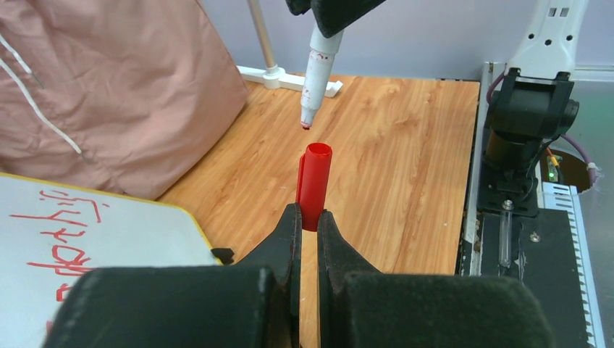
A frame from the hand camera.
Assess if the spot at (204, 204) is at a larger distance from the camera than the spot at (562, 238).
yes
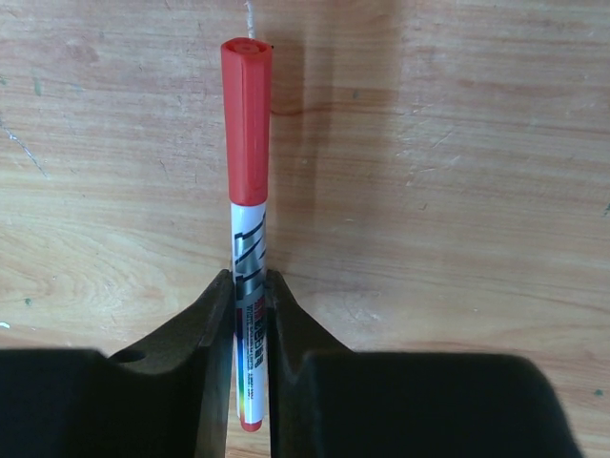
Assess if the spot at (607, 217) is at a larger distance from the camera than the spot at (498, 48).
yes
